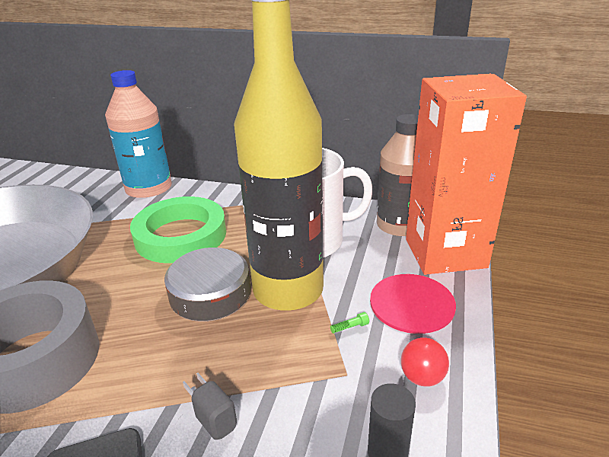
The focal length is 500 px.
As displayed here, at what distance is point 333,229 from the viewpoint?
0.57 m

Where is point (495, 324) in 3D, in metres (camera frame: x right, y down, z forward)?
(0.678, 0.338, 1.770)

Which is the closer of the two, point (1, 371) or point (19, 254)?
point (1, 371)

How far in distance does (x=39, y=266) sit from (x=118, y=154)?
0.19 m

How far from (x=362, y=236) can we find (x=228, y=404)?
0.976 feet

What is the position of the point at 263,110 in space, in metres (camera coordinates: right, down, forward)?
(-0.033, -0.094, 0.400)

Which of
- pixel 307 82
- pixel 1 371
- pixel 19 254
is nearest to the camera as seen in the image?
pixel 1 371

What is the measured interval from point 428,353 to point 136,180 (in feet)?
1.55

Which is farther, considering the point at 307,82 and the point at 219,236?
the point at 307,82

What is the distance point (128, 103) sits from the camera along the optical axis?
64.6 centimetres

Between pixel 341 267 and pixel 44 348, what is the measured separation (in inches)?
11.91

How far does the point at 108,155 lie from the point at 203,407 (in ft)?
2.76

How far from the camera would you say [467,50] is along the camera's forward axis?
2.541 ft

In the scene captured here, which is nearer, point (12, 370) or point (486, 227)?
point (12, 370)

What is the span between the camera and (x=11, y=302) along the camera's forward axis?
461 mm

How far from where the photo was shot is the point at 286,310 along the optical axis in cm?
50.5

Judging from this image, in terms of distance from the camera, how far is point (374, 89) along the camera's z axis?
2.778 feet

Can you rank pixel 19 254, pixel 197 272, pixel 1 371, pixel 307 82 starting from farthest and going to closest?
pixel 307 82 > pixel 19 254 > pixel 197 272 > pixel 1 371

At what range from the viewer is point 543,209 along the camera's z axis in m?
2.39

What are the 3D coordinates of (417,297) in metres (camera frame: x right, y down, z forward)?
(0.116, 0.071, 0.512)

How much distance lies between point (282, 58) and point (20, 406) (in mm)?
353

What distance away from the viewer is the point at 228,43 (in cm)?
87.2

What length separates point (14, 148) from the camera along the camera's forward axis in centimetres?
114.6
